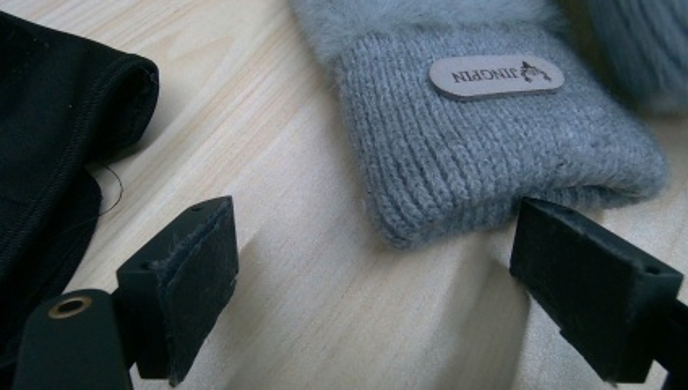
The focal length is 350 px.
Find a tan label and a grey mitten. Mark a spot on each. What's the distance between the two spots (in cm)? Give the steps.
Tan label: pixel (474, 77), depth ≈ 9.8 cm
Grey mitten: pixel (456, 156), depth ≈ 8.7 cm
Offset in the image plane ≈ 2.5 cm
Depth offset = 9.8 − 8.7 = 1.1 cm
Distance = √(offset in the image plane² + depth offset²) = √(2.5² + 1.1²) = 2.7 cm
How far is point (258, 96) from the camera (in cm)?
13.5
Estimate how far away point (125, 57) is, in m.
0.106
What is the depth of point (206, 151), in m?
0.124
